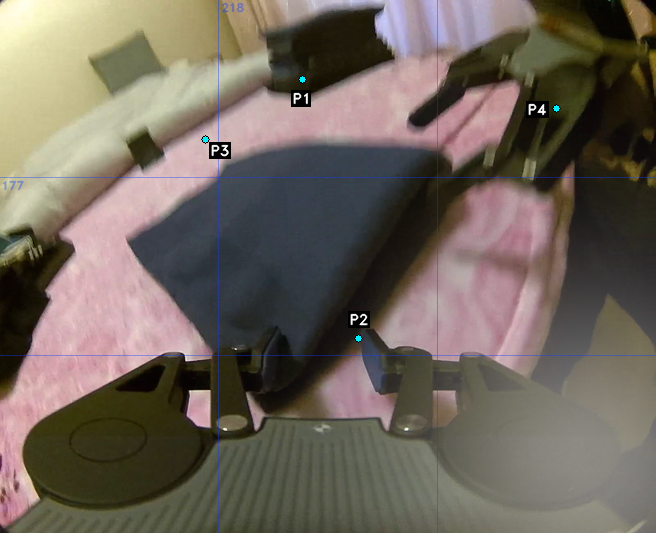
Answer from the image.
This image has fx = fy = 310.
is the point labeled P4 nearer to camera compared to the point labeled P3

Yes

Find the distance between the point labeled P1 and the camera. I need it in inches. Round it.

26

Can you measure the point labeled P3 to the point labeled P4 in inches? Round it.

28

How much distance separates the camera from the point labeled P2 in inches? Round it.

6

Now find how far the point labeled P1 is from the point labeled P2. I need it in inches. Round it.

28

